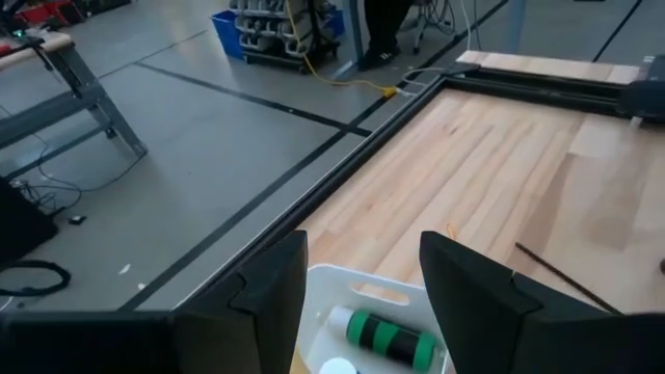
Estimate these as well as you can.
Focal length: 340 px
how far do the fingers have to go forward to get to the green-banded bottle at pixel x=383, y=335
Approximately 14.0 centimetres
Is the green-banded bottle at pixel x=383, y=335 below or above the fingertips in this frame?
Below
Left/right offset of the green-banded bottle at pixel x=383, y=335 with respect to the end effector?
Right by 3.3 centimetres
